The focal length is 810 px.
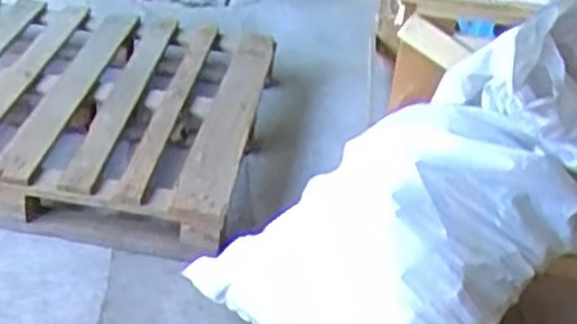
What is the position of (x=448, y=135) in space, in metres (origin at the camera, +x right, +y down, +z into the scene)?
(0.283, -0.045, 1.474)

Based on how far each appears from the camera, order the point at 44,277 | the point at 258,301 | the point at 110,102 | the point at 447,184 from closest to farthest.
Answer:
1. the point at 447,184
2. the point at 258,301
3. the point at 44,277
4. the point at 110,102

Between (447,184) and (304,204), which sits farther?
(304,204)

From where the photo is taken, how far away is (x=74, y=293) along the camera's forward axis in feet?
5.60

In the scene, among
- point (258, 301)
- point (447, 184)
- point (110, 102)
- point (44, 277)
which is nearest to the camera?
point (447, 184)

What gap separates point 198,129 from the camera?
2496 mm

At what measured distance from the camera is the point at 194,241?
179.5 cm

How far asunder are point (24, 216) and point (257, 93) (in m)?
1.23

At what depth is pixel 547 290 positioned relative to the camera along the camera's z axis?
184.2 centimetres

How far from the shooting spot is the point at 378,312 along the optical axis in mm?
1296

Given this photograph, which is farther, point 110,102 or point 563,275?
point 110,102

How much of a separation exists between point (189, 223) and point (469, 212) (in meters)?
0.67

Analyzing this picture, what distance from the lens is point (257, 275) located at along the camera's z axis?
1.51 meters

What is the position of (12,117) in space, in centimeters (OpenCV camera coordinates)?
(-83.8, -13.6, 240.9)

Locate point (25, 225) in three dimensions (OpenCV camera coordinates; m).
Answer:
(-0.607, 0.147, 1.821)

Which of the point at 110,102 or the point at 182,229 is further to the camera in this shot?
the point at 110,102

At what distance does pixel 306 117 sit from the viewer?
2658 millimetres

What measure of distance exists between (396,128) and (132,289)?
2.126 feet

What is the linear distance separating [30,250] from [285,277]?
0.67m

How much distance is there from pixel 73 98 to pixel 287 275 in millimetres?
1458

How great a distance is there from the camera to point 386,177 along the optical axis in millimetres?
1430

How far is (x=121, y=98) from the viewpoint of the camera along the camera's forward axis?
2.65m

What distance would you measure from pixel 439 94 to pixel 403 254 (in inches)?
18.35
